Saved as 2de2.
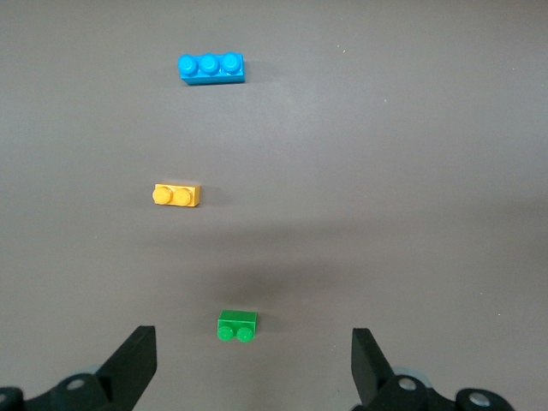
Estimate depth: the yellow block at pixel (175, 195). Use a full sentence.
The distance from the camera to the yellow block at pixel (175, 195) is 0.512 m.

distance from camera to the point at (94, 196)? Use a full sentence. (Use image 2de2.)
From where the picture was taken, the point at (94, 196) is about 0.554 m away.

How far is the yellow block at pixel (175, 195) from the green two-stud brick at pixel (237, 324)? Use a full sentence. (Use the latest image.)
The distance separating the yellow block at pixel (175, 195) and the green two-stud brick at pixel (237, 324) is roughly 0.239 m.

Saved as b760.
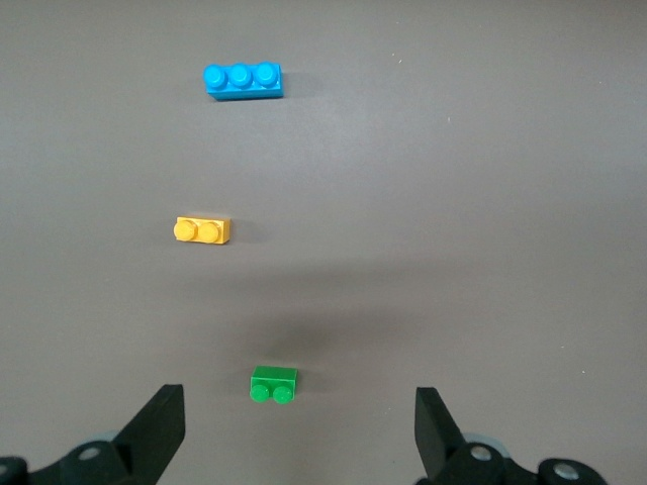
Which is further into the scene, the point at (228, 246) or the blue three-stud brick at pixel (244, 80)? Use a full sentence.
When the point at (228, 246) and the blue three-stud brick at pixel (244, 80) are compared by camera distance, the farther is the point at (228, 246).

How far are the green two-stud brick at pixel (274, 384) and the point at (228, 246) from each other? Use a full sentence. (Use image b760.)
The distance separating the green two-stud brick at pixel (274, 384) and the point at (228, 246) is roughly 0.208 m.

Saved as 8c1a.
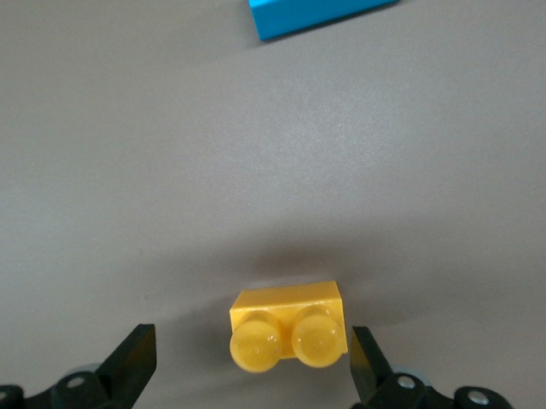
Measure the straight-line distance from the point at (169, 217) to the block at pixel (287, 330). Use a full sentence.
The block at pixel (287, 330) lies at a distance from the point at (169, 217) of about 0.106 m.

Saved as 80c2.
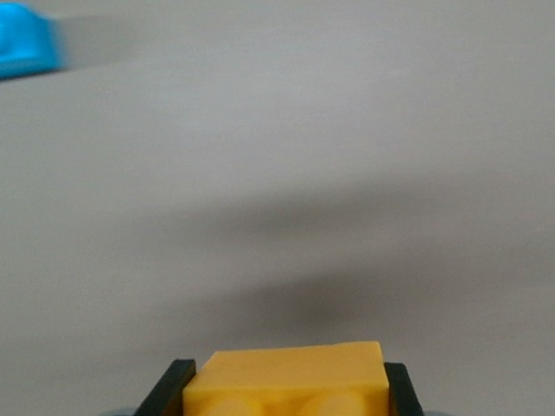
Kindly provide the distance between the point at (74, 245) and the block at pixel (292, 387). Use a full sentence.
The actual distance between the point at (74, 245) and the block at pixel (292, 387) is close to 0.250 m.

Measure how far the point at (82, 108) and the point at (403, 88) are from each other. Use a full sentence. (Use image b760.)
The straight-line distance between the point at (82, 108) and the point at (403, 88) is 0.438 m.

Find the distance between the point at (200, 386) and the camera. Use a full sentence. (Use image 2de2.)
The estimated depth of the point at (200, 386) from the camera is 0.608 m.

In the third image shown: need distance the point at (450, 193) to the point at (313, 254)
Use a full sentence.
The direct distance between the point at (450, 193) and the point at (313, 254) works out to 0.094 m.

